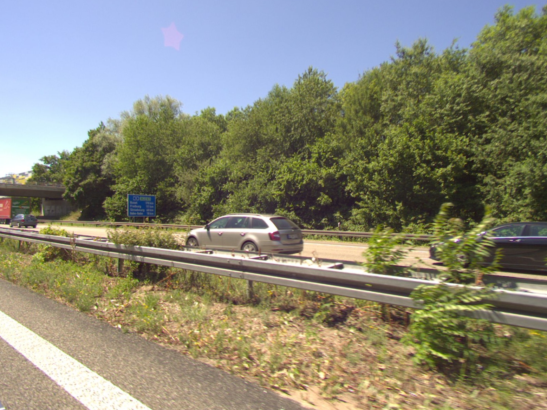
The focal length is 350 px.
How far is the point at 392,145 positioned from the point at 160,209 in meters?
34.1

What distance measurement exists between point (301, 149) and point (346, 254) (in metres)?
27.0

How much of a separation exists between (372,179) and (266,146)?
13.9 m

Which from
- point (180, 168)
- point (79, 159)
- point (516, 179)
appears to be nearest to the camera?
point (516, 179)

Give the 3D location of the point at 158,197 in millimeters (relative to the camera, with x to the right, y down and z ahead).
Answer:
(-16114, -1059, 47999)

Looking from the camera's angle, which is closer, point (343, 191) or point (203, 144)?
point (343, 191)

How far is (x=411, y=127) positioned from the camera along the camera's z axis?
2714cm

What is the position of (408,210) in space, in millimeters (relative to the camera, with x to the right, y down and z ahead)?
(9483, 351, 25475)

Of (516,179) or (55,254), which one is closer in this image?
(55,254)

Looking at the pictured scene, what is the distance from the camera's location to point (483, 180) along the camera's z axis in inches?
928

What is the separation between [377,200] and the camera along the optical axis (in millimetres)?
25625

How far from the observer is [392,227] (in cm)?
418

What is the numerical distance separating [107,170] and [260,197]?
3866 cm

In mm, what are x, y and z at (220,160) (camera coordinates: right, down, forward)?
(-6492, -5234, 41993)

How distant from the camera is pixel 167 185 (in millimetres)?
47888

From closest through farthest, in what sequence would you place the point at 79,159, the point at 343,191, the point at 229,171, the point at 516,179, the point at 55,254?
the point at 55,254 → the point at 516,179 → the point at 343,191 → the point at 229,171 → the point at 79,159

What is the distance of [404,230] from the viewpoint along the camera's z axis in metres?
4.05

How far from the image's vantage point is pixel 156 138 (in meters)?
48.6

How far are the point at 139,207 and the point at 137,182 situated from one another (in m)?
7.63

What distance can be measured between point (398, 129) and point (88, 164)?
52.8 metres

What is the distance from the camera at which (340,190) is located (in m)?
29.8

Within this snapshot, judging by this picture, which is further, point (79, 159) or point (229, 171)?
point (79, 159)

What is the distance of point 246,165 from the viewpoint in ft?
124
